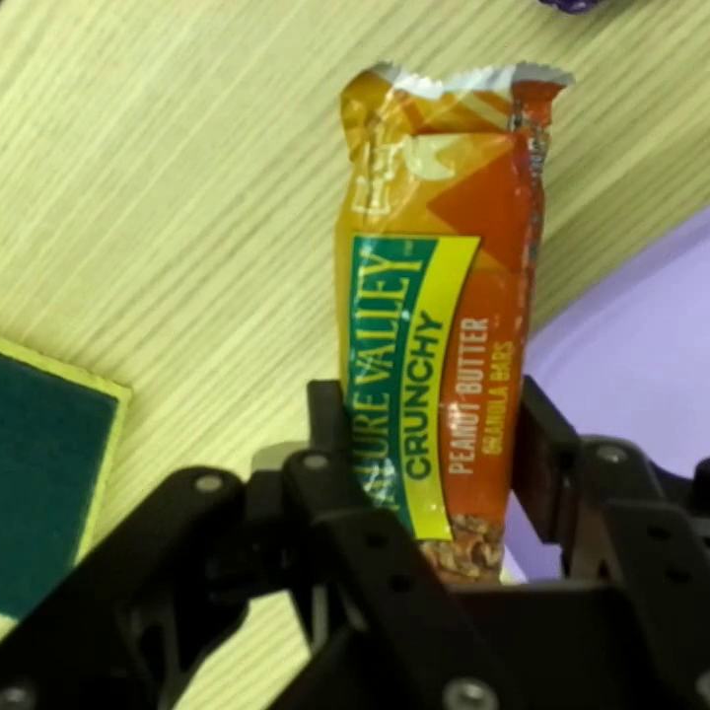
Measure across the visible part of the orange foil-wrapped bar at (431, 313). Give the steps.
Actual size ≈ 3.8 cm
Endpoints: (338, 301), (526, 327)
Apparent size = √((526 - 338)² + (327 - 301)²) = 190 px
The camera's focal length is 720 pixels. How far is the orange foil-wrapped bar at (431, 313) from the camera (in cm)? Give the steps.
Depth = focal length · actual size / apparent size = 720 · 3.8 / 190 = 14.4 cm
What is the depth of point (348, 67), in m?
0.218
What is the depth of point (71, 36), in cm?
23.2
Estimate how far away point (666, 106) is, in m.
0.204
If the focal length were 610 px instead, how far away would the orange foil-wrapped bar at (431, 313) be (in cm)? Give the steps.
Depth = focal length · actual size / apparent size = 610 · 3.8 / 190 = 12.2 cm
